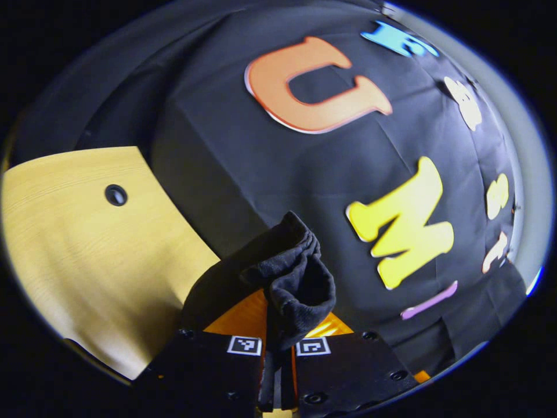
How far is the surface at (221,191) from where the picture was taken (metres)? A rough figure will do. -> Around 0.41 m.
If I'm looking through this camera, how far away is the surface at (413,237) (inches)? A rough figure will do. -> Close to 17 in.
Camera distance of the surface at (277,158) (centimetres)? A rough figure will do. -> Somewhere near 38 cm.
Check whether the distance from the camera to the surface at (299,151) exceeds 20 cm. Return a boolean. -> True
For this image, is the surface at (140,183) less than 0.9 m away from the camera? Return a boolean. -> True
